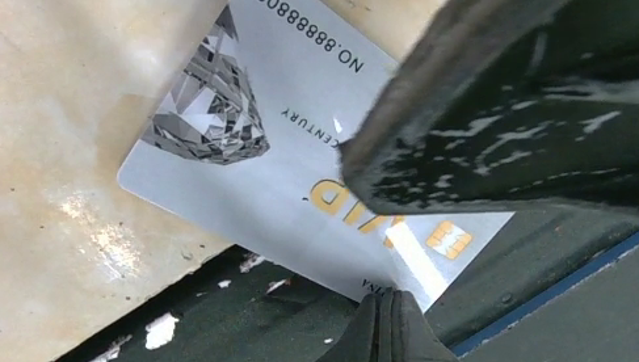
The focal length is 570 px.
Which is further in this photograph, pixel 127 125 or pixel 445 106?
pixel 127 125

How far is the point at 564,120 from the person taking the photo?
5.9 cm

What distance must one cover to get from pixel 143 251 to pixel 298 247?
0.113 feet

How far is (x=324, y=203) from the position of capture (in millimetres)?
133

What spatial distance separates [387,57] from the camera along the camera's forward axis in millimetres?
122

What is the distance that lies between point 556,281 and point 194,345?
4.06 inches

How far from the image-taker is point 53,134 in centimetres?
11.7

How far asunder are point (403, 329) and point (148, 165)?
0.206 ft

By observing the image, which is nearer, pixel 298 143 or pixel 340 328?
pixel 298 143

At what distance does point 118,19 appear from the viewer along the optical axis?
0.111 m

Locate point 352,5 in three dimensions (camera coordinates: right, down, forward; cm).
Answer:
(0.7, -3.5, 11.7)

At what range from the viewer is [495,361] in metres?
0.162

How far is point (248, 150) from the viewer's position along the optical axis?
126 mm

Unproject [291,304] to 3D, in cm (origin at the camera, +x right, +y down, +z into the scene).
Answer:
(-0.7, 3.2, 14.4)

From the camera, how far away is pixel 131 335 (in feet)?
0.460

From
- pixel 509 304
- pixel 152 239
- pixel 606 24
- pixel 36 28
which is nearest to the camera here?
pixel 606 24

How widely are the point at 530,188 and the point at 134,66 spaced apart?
0.257 feet

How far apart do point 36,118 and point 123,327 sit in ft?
0.174

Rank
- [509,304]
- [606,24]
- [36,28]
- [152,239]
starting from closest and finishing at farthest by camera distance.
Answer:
[606,24] < [36,28] < [152,239] < [509,304]

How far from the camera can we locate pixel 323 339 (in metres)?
0.151

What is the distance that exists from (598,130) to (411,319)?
7.2cm

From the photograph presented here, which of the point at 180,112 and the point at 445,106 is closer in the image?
the point at 445,106

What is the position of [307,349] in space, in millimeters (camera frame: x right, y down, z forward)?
(-3, 46, 151)
